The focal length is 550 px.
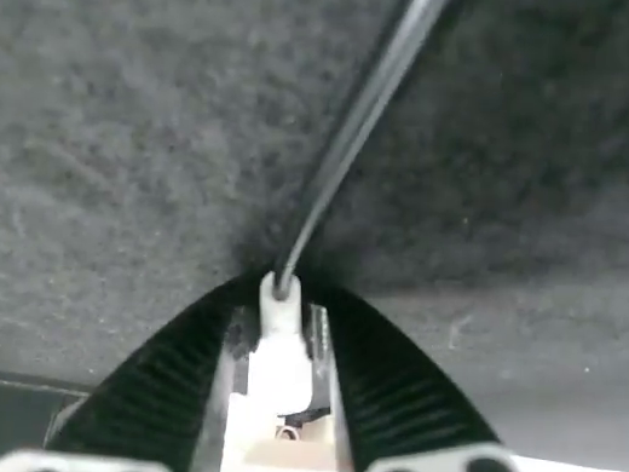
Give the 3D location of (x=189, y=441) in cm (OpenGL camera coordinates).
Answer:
(-1.9, -3.1, -8.4)

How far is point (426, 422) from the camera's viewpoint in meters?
0.089

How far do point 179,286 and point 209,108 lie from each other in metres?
0.064

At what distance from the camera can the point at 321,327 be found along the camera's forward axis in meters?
0.118

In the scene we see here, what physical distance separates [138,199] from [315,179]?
3.1cm

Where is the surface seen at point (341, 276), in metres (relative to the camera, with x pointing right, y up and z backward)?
(0.006, -0.008, -0.115)

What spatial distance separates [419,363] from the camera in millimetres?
101

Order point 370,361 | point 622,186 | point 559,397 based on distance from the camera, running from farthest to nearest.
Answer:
point 559,397
point 370,361
point 622,186

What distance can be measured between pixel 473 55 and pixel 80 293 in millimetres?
111

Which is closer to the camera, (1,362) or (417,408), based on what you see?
(417,408)

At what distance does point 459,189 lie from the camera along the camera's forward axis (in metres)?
0.084

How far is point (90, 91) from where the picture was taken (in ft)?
0.232

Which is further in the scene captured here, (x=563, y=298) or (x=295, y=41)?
(x=563, y=298)

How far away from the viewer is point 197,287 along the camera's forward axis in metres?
0.126

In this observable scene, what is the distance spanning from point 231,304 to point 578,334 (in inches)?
3.32

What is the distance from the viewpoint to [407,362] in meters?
0.101

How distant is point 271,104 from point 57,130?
32 mm

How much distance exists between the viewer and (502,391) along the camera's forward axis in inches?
7.32

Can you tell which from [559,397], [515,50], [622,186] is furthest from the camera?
[559,397]

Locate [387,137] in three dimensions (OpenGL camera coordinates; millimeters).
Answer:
(10, 13, -75)

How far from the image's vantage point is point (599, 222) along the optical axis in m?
0.089

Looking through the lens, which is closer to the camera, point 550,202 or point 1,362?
point 550,202

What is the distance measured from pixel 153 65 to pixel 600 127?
2.24 inches
